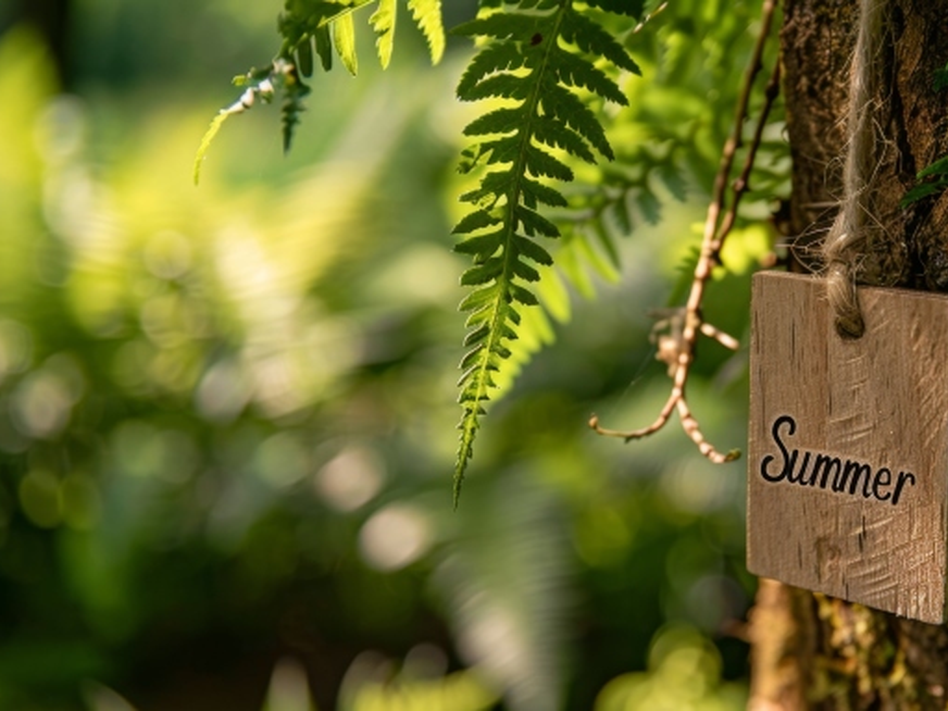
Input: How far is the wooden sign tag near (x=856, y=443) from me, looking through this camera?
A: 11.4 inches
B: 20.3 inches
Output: B
